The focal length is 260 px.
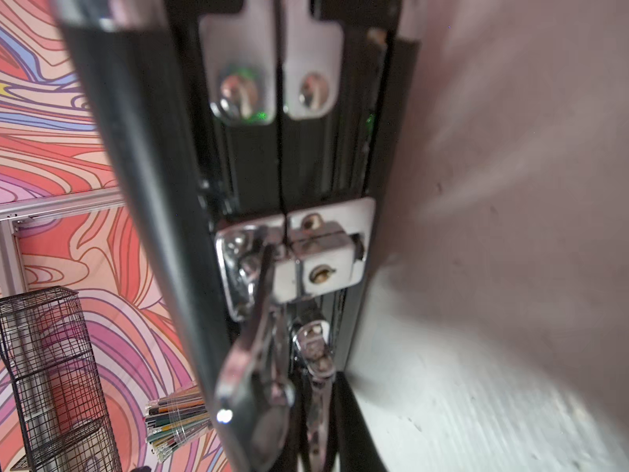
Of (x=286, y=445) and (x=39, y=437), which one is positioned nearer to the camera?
(x=286, y=445)

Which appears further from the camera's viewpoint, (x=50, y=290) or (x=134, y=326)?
(x=134, y=326)

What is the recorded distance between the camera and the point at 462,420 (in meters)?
0.097

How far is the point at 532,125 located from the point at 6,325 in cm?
77.3

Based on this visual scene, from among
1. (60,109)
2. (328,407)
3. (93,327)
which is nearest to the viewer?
(328,407)

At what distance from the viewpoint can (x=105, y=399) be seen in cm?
54.7

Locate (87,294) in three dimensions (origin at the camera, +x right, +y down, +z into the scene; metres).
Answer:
(-0.501, 0.120, 0.586)

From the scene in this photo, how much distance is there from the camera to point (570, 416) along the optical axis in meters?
0.067

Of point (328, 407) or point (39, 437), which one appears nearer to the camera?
point (328, 407)

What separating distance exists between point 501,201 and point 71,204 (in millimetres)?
831

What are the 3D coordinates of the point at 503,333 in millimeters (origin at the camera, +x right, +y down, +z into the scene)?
(55, 26, 76)

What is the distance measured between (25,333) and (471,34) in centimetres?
76.6

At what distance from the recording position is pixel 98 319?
0.581 meters

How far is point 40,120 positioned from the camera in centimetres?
43.2

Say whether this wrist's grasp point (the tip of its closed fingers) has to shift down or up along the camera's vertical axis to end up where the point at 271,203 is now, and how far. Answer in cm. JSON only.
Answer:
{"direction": "up", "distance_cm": 5.8}

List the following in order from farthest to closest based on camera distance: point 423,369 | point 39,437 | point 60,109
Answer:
1. point 39,437
2. point 60,109
3. point 423,369

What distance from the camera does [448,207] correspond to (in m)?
0.082

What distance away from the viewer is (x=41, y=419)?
485 millimetres

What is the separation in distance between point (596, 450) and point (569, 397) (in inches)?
0.47

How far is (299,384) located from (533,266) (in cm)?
7.4

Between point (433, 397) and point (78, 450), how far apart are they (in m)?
0.698

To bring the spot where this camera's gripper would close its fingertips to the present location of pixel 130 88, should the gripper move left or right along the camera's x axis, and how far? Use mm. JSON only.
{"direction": "left", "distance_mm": 31}

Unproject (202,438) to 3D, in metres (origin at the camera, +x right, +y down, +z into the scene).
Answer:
(-0.252, 0.425, 0.596)

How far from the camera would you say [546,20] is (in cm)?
5.3

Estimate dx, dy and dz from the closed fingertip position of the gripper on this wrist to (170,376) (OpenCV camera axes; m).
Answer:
(-0.331, 0.250, 0.515)

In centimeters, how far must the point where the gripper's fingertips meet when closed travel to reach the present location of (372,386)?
6.7

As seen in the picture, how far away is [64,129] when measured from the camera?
46.7 centimetres
